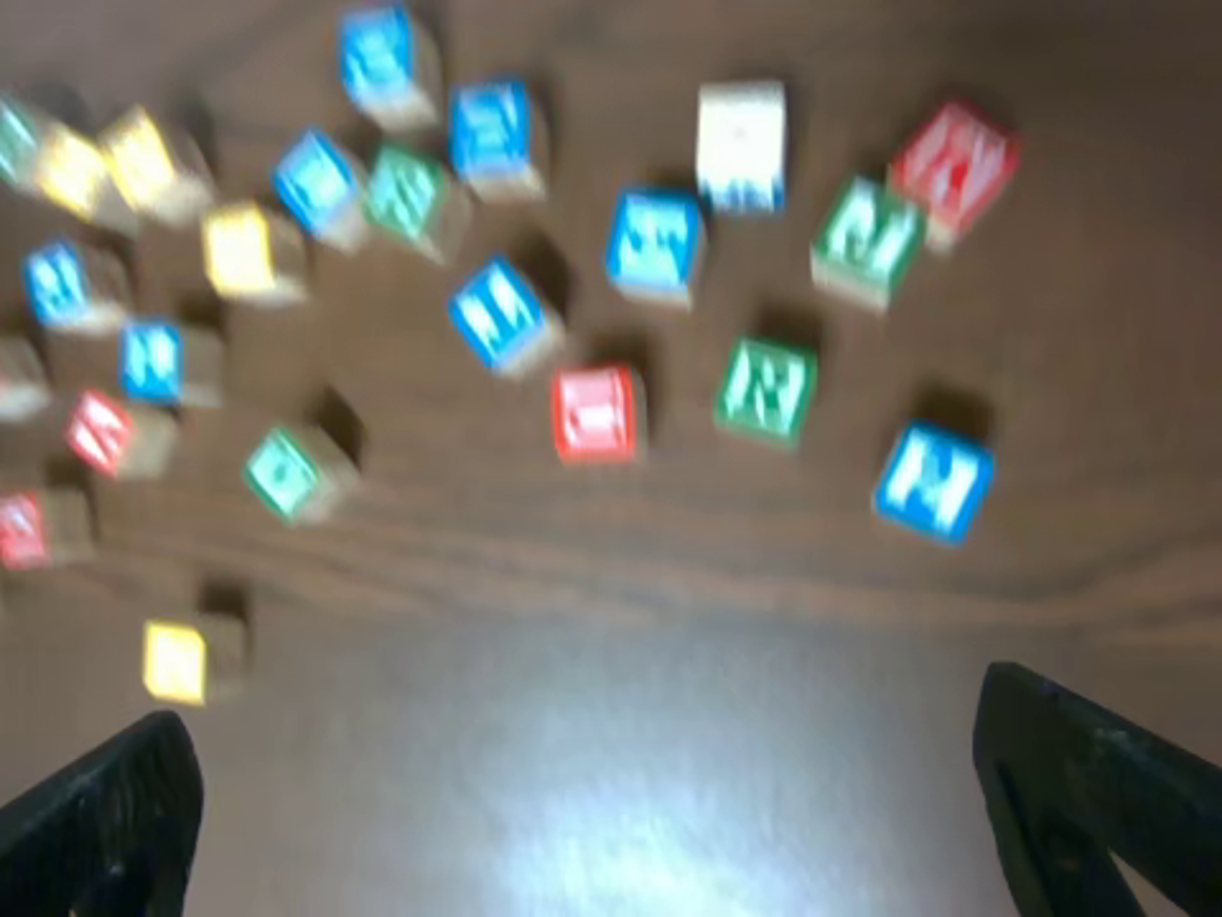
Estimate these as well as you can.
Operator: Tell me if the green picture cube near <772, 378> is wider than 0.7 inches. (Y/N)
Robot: Y
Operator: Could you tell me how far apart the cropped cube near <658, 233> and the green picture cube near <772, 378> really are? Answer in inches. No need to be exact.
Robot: 3 inches
